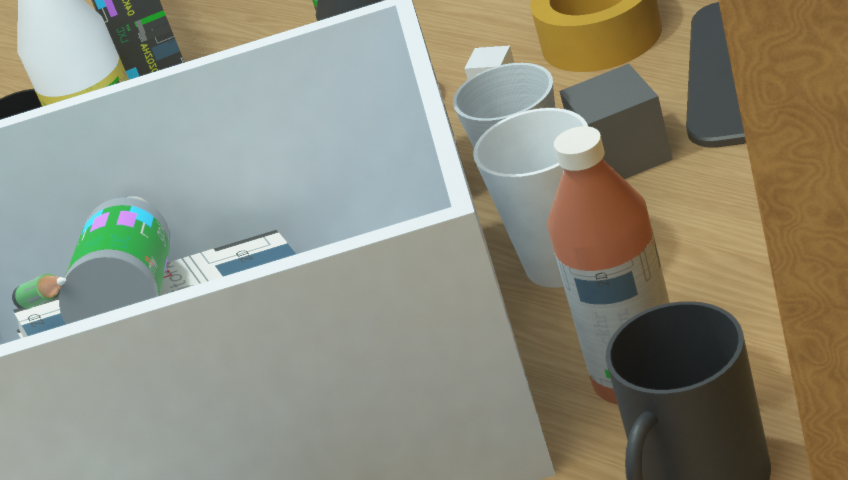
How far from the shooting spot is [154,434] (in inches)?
43.91

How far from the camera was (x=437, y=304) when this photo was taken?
109.0 centimetres

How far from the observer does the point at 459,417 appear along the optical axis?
3.745 ft

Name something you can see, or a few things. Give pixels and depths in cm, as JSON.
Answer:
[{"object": "bottle", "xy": [116, 259], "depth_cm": 116.9}]

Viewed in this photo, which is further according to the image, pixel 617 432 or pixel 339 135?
pixel 339 135

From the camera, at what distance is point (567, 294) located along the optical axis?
1186mm

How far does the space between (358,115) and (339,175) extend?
5.4 centimetres

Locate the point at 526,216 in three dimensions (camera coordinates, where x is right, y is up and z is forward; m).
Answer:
(0.075, 0.017, 1.295)

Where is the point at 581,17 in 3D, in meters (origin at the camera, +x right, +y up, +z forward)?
(0.138, 0.195, 1.560)

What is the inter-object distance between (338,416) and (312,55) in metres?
0.307

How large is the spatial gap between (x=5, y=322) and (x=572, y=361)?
455 millimetres

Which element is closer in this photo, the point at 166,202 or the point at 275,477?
the point at 275,477

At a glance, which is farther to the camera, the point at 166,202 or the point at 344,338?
the point at 166,202

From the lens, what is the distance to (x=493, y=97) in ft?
4.794

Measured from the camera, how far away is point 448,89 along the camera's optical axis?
63.69 inches

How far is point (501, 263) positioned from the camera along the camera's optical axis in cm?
138.4

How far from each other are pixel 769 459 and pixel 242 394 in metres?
0.336

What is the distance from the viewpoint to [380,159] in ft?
4.477
